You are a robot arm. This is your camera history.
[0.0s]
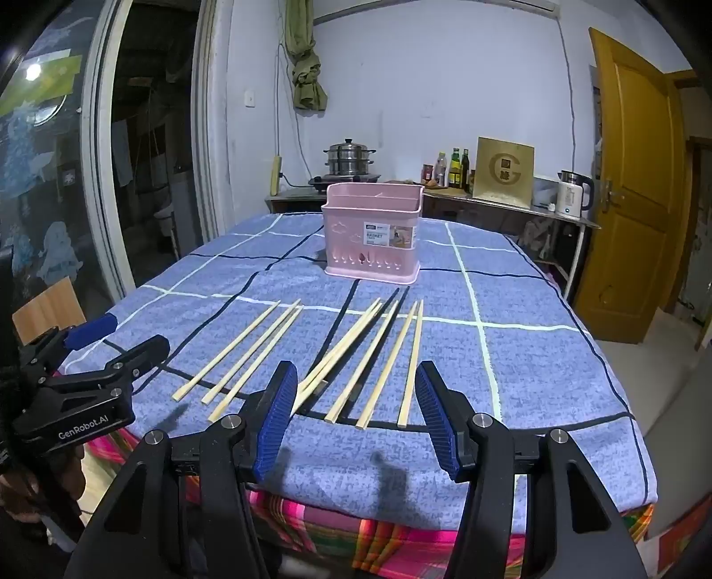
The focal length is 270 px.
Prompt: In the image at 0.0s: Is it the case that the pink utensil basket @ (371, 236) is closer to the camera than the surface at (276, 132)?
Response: yes

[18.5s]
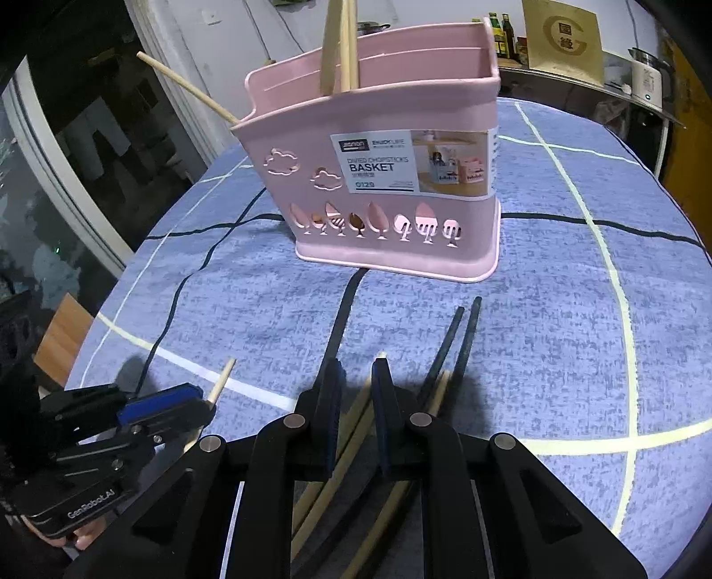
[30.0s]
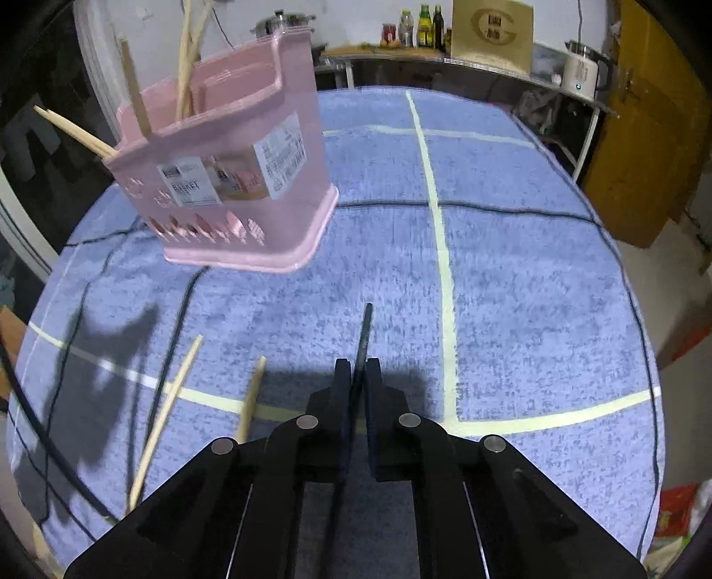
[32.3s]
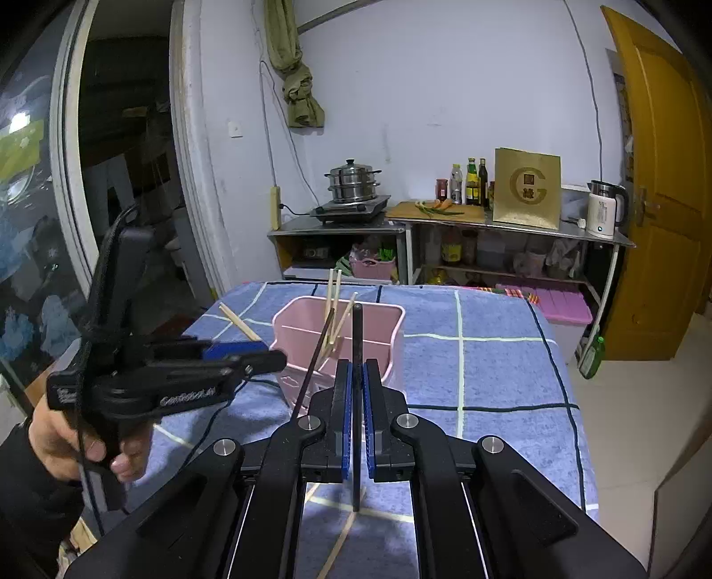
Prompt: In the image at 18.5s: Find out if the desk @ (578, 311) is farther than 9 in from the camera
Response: no

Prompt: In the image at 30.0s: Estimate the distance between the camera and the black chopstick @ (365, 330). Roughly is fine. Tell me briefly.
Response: Looks like 6 in.

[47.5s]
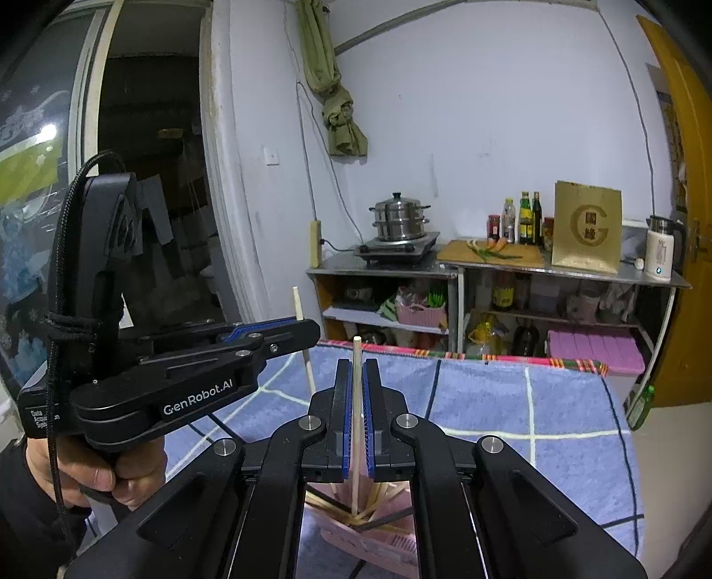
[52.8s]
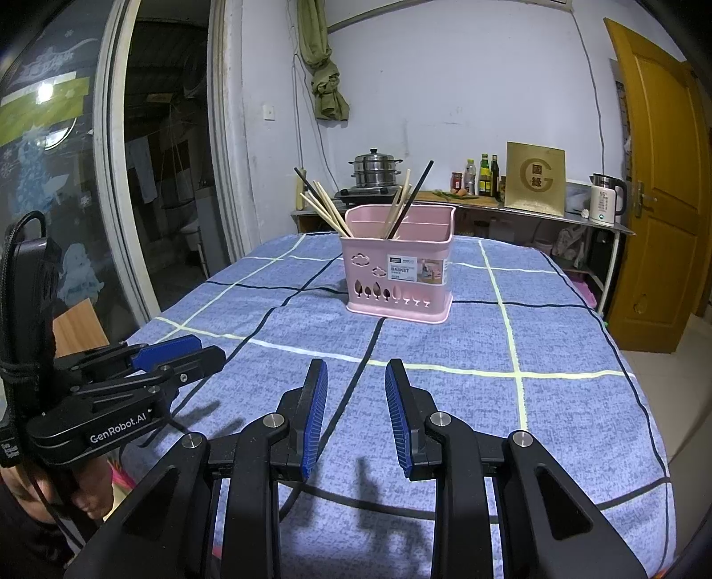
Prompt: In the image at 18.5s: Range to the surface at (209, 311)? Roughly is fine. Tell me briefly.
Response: Its depth is about 8 in.

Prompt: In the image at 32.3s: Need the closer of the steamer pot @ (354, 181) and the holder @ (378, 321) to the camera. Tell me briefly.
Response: The holder is the nearer one.

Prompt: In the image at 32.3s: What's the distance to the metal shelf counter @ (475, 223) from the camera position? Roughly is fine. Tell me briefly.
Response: The depth is 40 in.

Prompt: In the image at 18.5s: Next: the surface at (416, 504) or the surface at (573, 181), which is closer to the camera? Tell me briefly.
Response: The surface at (416, 504) sits closer.

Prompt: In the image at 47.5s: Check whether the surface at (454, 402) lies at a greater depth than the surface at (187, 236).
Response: no

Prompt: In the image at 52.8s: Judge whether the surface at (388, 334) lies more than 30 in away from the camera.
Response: no

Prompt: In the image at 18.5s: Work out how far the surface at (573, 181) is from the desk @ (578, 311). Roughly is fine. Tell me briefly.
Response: approx 6 in

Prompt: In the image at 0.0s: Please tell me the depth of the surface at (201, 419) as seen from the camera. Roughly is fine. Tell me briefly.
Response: Looks like 8 in.

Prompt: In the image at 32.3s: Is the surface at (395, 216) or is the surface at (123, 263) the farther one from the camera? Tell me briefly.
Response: The surface at (395, 216), by depth.

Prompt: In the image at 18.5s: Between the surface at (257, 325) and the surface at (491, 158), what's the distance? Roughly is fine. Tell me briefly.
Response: Close to 6 in.

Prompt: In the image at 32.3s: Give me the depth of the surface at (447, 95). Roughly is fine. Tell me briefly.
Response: About 45 in.

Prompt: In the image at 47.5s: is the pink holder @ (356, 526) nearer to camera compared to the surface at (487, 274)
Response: yes

